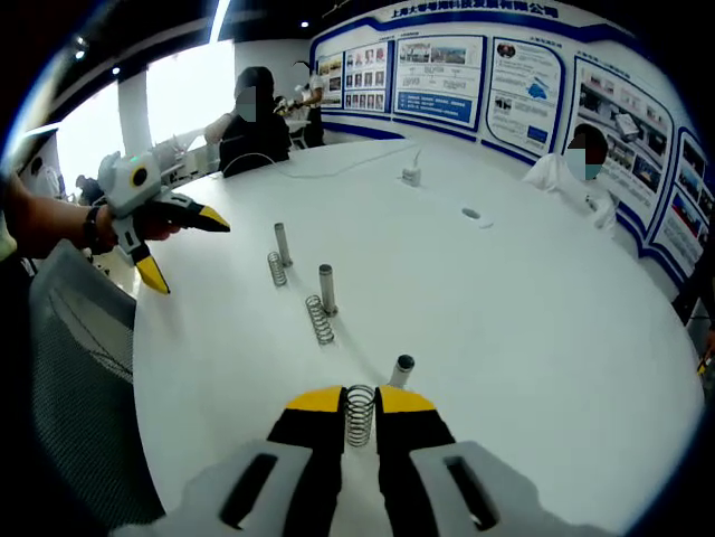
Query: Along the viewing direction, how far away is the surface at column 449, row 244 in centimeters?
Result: 33.9
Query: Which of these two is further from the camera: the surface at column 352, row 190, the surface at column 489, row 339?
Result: surface at column 352, row 190
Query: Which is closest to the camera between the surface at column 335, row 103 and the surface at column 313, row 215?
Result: surface at column 313, row 215
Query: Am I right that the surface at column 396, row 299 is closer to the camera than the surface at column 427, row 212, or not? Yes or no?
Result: yes
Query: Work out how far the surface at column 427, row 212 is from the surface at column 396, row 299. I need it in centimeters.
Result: 23.2
